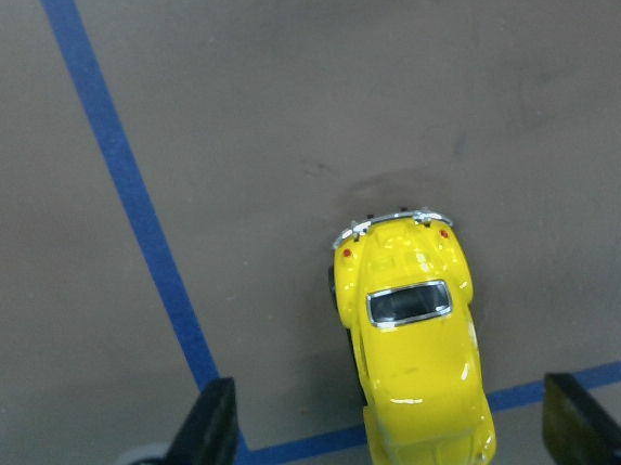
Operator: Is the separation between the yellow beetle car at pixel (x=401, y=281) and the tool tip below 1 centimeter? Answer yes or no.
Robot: no
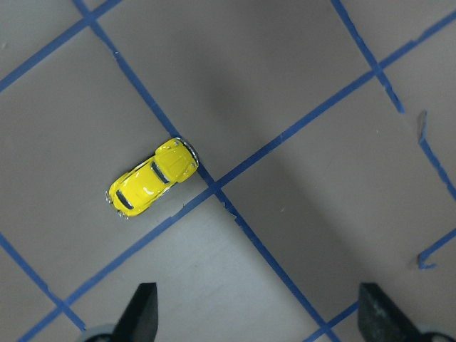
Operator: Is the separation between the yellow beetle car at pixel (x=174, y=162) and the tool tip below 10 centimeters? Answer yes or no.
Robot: no
